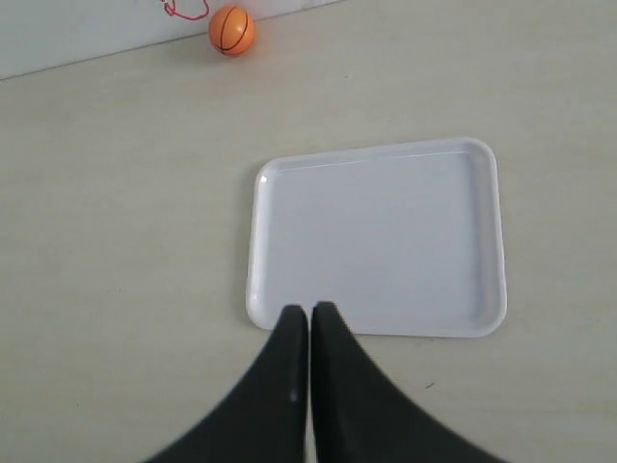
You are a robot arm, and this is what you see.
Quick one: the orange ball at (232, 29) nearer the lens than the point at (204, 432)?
no

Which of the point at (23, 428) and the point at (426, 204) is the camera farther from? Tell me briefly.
The point at (23, 428), I'd say.

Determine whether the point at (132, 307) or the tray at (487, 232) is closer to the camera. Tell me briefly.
The tray at (487, 232) is closer.

